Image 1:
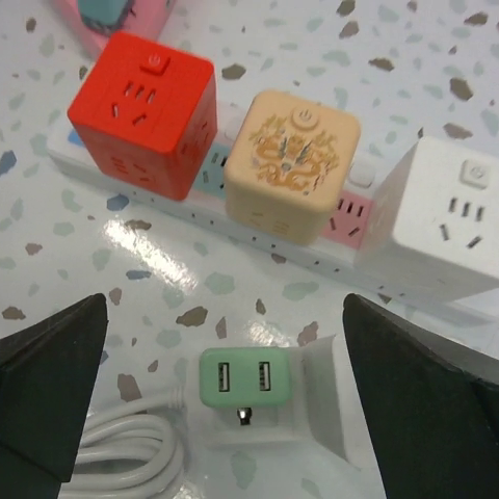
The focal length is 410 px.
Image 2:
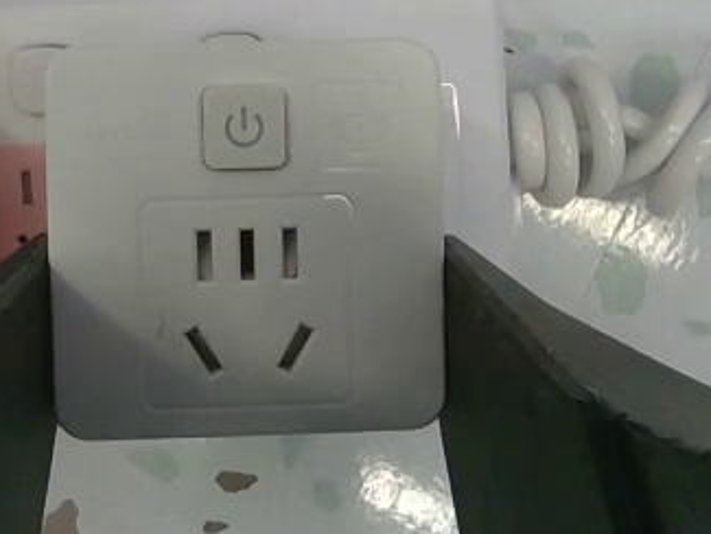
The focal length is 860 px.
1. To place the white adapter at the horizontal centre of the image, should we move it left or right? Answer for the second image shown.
right
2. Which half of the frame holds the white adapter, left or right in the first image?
right
